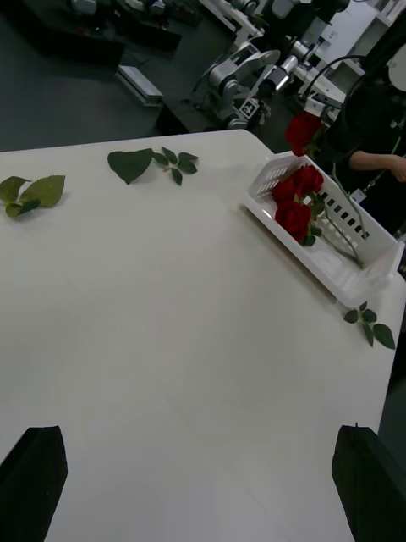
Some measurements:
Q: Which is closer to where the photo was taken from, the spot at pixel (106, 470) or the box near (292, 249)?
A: Checking the spot at pixel (106, 470) against the box near (292, 249), the one with less depth is the spot at pixel (106, 470).
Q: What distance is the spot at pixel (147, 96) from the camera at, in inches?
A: The depth of the spot at pixel (147, 96) is 99.2 inches.
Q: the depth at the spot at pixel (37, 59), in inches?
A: The camera is separated from the spot at pixel (37, 59) by 86.6 inches.
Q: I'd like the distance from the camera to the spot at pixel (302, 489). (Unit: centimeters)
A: From the lens, the spot at pixel (302, 489) is about 41.4 centimeters away.
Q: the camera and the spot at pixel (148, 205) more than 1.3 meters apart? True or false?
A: false
